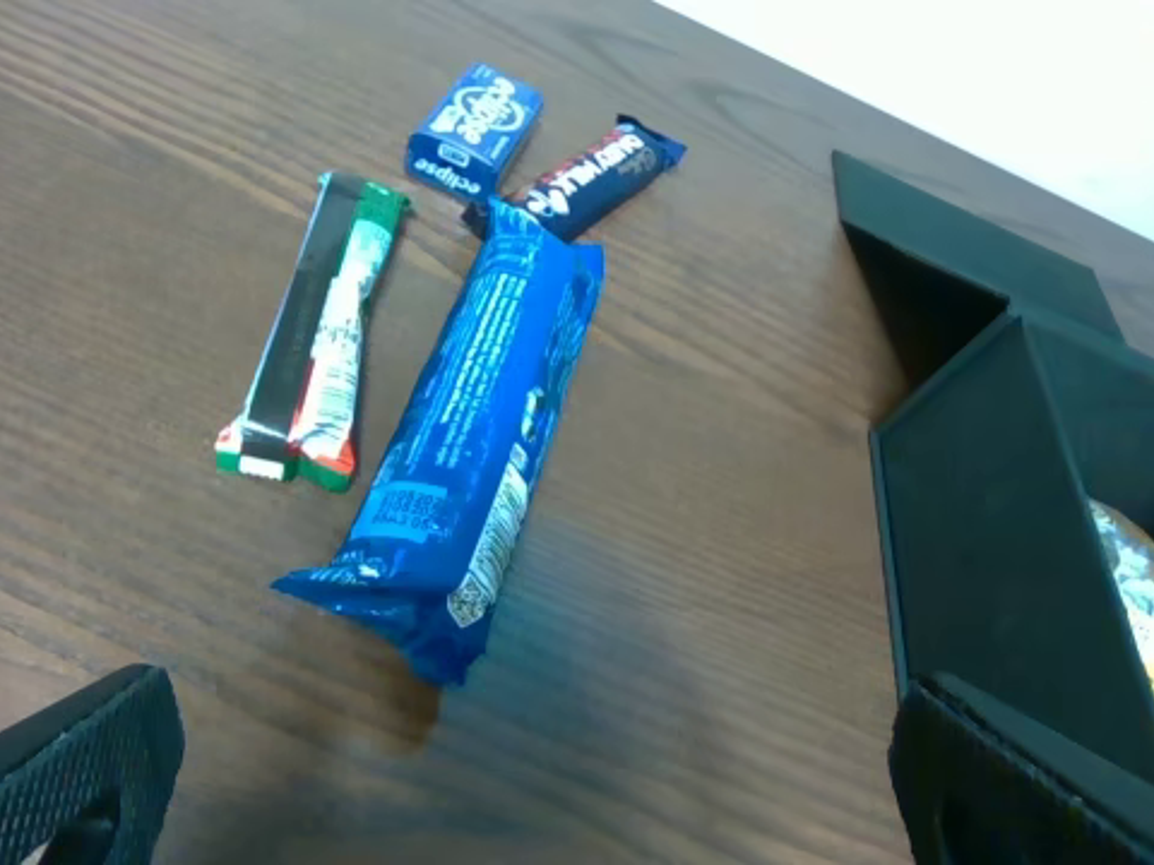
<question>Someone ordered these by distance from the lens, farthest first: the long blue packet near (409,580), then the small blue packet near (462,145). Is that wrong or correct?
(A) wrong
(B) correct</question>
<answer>A</answer>
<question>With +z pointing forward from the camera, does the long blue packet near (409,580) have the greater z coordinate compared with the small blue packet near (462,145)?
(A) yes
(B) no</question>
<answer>B</answer>
